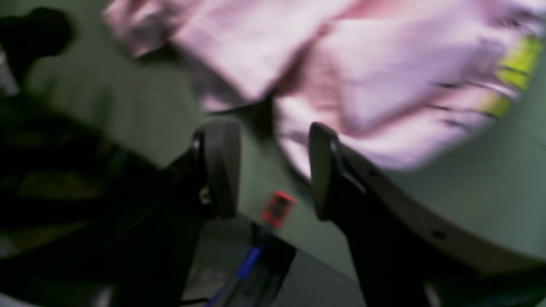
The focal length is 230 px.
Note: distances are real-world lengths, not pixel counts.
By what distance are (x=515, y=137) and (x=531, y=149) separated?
1.5cm

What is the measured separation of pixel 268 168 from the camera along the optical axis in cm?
23.4

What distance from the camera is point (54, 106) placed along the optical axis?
11.70 inches

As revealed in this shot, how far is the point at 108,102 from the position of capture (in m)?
0.275

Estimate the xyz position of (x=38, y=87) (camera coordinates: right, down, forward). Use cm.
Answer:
(-30.9, -8.8, 30.3)

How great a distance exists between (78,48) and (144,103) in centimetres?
12.7

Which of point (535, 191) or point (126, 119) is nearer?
point (535, 191)

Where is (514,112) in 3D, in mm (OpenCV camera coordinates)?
(198, -35, 190)

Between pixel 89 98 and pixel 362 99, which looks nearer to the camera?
pixel 362 99

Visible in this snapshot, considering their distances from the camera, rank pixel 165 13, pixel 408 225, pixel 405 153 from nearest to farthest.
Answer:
pixel 408 225 < pixel 405 153 < pixel 165 13

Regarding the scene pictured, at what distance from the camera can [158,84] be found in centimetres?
26.3

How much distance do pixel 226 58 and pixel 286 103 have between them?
0.070m

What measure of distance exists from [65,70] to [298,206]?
33.5cm

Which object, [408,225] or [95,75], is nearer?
[408,225]

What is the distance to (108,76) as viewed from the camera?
0.278 metres

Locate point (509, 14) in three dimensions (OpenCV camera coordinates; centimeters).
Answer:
(19.0, -11.2, 18.4)

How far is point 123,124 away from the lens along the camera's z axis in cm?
26.8

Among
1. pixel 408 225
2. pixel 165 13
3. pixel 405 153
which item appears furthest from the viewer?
pixel 165 13

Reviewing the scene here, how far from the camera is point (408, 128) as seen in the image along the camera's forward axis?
17.0 centimetres

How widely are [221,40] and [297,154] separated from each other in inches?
5.09

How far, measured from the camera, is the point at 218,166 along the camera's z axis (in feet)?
0.289

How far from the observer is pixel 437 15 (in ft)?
0.555

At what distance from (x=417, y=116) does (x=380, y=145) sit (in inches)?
1.47
